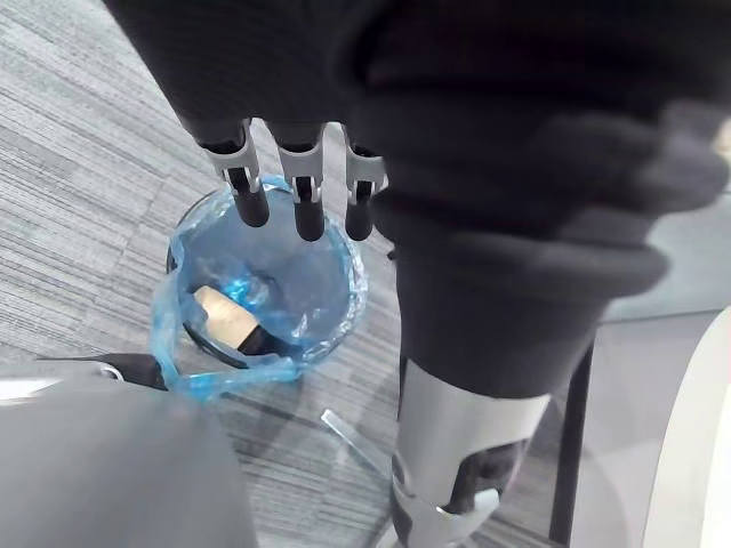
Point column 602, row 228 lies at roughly 5.5 centimetres from the camera.
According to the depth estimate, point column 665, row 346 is 84.1 centimetres from the camera.
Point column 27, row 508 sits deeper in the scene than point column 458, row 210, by 5.8 centimetres.
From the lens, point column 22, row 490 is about 12.0 centimetres away.
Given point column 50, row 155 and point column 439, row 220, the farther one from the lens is point column 50, row 155.
